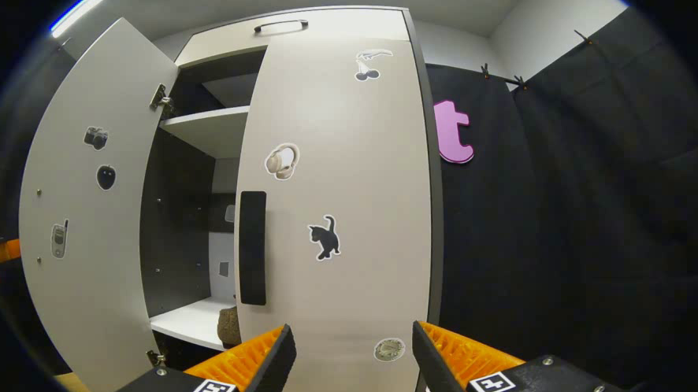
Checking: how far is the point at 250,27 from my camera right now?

I'd say 412 mm.

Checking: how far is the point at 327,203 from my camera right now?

I'd say 304 mm.

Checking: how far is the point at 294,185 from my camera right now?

I'd say 309 mm.

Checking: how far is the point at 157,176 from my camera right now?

I'd say 419 mm.

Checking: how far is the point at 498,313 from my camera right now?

I'd say 639 mm.

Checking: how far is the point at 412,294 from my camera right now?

I'd say 282 mm.

